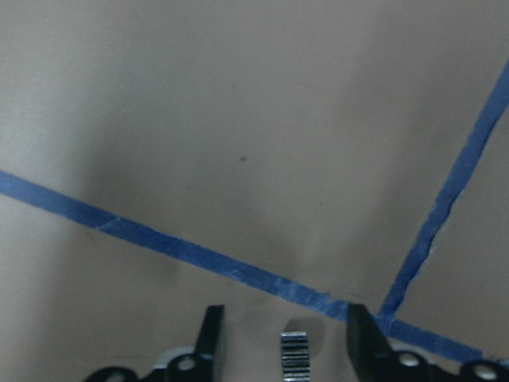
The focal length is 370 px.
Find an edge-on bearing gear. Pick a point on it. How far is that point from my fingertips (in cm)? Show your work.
Where the fingertips would meet: at (285, 324), depth ≈ 16.0 cm
Edge-on bearing gear: at (294, 356), depth ≈ 18.1 cm
Forward = object depth − fingertip depth = 18.1 − 16.0 = 2.1 cm
Right of the fingertips ≈ 0.6 cm
Down from the fingertips ≈ 2.3 cm
Distance = √(forward² + right² + down²) = √(2.1² + 0.6² + 2.3²) = 3.2 cm
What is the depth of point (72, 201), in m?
0.168
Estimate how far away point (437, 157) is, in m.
0.166
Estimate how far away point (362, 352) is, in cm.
13.1
